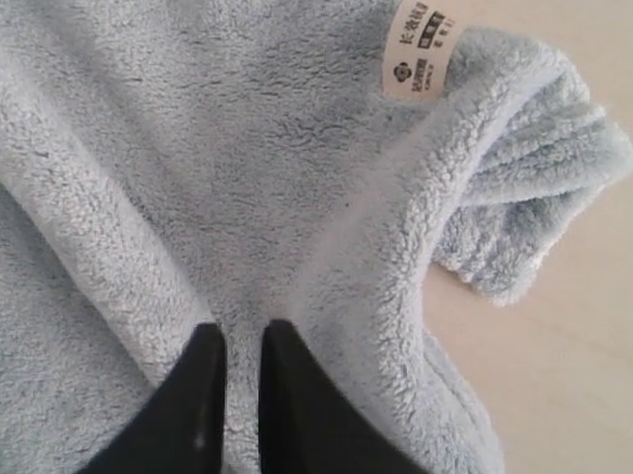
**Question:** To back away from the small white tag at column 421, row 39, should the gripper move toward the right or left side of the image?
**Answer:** Left.

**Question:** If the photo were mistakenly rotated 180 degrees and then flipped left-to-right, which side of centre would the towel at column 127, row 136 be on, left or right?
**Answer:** Left.

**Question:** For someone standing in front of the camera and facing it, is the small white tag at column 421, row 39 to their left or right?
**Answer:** Left.

